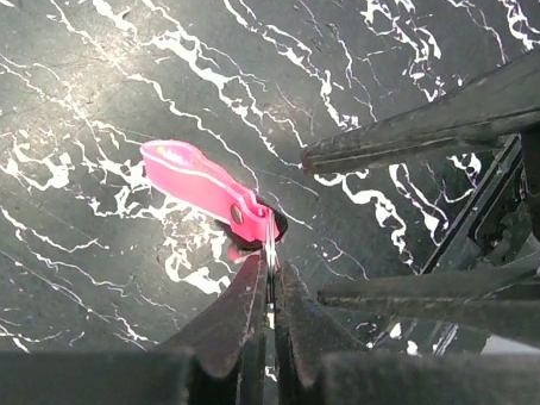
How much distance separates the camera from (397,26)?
426mm

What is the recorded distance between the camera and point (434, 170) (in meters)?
0.459

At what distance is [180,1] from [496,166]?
1.174 feet

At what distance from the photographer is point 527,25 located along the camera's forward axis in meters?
0.492

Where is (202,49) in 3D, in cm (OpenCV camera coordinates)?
(-5.1, -11.7, 35.7)

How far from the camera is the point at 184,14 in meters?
0.350

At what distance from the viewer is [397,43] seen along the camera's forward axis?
42.8cm

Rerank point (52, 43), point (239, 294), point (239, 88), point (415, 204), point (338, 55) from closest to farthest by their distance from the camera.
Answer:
point (239, 294) < point (52, 43) < point (239, 88) < point (338, 55) < point (415, 204)

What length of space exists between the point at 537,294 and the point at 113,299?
29.9cm

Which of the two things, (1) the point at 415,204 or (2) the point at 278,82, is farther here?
(1) the point at 415,204

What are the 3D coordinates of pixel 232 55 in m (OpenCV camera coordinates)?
(-0.029, -0.116, 0.367)

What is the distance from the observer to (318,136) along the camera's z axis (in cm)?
40.4

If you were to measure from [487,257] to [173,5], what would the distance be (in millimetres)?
395

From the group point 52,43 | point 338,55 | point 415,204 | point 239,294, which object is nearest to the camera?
point 239,294

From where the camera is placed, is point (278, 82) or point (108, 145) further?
point (278, 82)

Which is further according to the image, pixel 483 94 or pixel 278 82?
pixel 278 82

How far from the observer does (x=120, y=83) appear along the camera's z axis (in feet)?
1.105

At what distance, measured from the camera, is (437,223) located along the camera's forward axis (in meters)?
0.466

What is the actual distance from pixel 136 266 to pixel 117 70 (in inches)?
5.66

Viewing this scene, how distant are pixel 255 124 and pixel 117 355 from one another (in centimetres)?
35.5

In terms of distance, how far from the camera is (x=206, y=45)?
0.359 metres

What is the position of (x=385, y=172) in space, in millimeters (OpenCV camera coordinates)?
(109, -28, 436)

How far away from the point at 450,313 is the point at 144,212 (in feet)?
0.886
